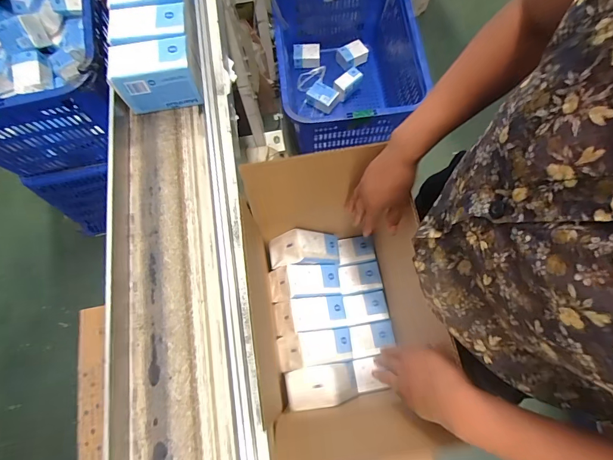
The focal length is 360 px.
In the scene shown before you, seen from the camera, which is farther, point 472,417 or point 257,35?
point 257,35

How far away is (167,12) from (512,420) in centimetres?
70.7

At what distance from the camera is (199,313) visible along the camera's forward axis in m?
0.509

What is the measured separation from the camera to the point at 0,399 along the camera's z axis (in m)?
1.316

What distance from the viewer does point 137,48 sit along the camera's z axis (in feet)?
1.817

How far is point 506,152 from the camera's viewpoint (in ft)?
0.861

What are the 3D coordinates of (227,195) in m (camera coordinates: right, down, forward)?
(-0.124, -0.055, 0.569)

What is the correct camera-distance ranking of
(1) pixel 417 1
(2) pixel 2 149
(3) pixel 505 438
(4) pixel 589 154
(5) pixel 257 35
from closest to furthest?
(4) pixel 589 154 → (3) pixel 505 438 → (2) pixel 2 149 → (5) pixel 257 35 → (1) pixel 417 1

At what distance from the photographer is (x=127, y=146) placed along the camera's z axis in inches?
23.94

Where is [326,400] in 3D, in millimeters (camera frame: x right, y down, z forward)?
(33, 288, 612)

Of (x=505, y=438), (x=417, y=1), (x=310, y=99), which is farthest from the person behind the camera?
(x=417, y=1)

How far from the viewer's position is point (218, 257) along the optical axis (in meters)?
0.535

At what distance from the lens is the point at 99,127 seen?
102.3cm

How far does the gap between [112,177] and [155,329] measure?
25.3cm

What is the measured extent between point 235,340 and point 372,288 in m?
0.373

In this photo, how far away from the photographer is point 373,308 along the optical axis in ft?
2.542

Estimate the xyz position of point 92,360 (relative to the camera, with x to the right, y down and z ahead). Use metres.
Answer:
(-0.484, 0.294, 0.818)

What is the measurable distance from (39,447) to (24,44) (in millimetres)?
1389

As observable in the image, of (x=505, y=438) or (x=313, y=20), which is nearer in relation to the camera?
(x=505, y=438)

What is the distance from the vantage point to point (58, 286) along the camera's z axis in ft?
4.797

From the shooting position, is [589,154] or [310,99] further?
[310,99]

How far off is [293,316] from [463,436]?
0.367 meters

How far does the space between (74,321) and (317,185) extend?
4.169 feet
